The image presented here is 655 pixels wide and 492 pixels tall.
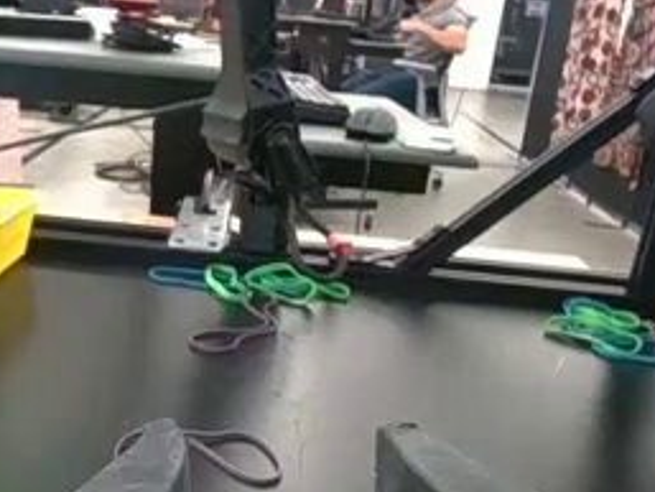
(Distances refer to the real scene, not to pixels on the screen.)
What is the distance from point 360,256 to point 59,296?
28.6 cm

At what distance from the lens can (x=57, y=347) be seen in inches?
21.73

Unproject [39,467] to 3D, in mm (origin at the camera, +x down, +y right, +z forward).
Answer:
(115, -150, 408)

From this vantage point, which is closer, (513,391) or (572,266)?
(513,391)

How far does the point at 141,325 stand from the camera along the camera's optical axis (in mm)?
608

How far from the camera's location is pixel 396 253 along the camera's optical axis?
2.589 feet

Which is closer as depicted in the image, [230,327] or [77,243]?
[230,327]

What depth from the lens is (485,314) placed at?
2.434ft

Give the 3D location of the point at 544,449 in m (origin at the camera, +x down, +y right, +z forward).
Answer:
(0.125, 0.130, 0.516)

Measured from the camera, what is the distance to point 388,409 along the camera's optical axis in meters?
0.536

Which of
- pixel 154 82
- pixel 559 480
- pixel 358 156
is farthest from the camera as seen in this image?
pixel 358 156

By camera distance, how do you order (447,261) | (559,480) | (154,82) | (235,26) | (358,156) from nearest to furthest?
(559,480) < (235,26) < (447,261) < (154,82) < (358,156)

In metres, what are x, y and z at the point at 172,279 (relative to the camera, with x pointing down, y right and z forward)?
(0.029, -0.138, 0.718)

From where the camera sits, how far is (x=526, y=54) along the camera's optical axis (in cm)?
430.9

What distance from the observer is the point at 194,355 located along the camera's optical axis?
0.571 metres

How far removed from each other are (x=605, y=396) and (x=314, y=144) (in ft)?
1.901

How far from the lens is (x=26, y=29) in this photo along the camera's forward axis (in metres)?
1.143

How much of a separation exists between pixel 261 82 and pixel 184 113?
1.059ft

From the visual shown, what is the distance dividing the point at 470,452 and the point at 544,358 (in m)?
0.187

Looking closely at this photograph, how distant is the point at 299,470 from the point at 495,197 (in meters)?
0.394

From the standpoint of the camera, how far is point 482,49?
4305 millimetres

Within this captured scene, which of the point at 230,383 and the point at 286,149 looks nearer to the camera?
the point at 230,383

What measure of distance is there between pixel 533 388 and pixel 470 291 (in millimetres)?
197
